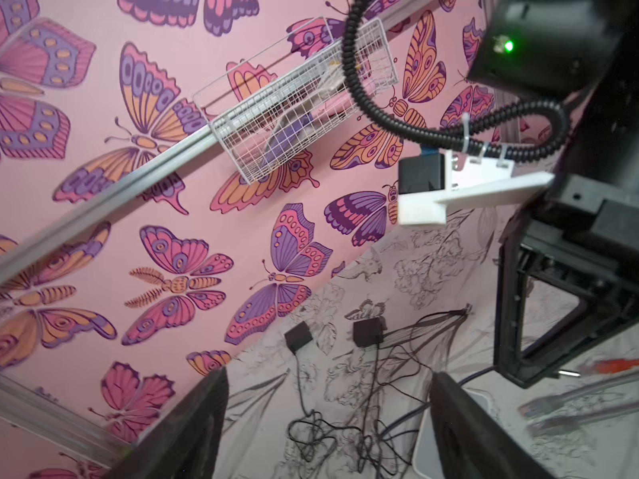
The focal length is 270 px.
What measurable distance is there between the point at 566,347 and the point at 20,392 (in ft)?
2.50

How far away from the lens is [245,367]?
1.906ft

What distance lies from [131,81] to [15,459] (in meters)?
0.60

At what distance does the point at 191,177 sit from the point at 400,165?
0.43 m

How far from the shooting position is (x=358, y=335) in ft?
1.55

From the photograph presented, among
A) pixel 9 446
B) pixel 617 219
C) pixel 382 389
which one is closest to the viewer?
pixel 617 219

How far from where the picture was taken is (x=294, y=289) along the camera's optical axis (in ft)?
2.12

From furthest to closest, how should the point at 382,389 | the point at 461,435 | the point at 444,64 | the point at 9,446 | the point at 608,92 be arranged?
the point at 444,64 > the point at 9,446 > the point at 382,389 > the point at 608,92 > the point at 461,435

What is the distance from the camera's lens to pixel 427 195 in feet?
0.57

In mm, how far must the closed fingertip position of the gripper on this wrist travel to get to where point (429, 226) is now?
129

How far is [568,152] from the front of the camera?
5.99 inches

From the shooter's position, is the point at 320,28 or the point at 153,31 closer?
the point at 153,31

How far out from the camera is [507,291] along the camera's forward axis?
154mm

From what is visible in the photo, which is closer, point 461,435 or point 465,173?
point 461,435

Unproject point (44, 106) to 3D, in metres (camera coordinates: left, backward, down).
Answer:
(0.400, -0.399, -0.182)

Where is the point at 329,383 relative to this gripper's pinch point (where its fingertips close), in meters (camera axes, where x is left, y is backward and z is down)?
(-0.016, -0.367, 0.178)

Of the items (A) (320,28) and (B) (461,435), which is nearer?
(B) (461,435)

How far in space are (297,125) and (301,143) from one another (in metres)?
0.03

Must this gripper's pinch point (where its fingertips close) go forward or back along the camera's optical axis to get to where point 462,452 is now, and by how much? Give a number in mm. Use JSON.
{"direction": "back", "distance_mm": 19}

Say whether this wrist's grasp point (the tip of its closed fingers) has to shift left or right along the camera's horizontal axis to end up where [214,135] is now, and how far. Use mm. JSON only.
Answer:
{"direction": "left", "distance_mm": 173}

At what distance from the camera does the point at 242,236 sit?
22.18 inches

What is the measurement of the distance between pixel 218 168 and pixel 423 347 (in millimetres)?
461

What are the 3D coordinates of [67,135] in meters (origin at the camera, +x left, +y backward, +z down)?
(0.384, -0.418, -0.148)

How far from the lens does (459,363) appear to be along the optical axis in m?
0.38

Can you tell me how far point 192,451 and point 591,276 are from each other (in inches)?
7.24

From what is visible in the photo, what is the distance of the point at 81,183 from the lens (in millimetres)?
442

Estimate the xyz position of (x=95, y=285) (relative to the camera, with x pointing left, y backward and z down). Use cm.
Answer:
(39.7, -49.1, 7.6)
